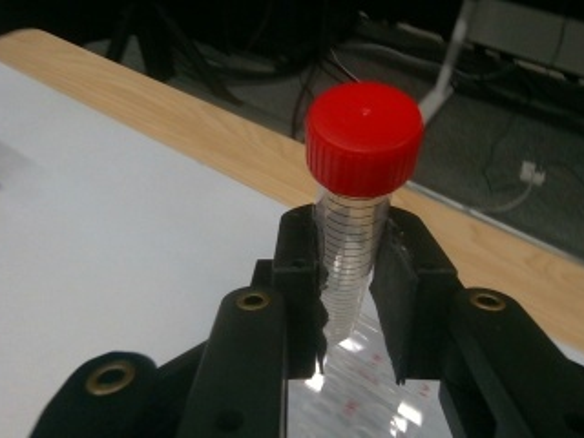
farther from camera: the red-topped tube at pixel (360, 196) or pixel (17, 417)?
That would be pixel (17, 417).
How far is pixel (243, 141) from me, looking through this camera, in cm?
That's 41.5 cm.
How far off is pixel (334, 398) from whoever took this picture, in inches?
The depth is 8.9 in.
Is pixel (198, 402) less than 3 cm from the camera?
no
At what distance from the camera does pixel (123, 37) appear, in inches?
It's about 54.1 in away.
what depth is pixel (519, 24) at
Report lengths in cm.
Maybe 129.3 cm.
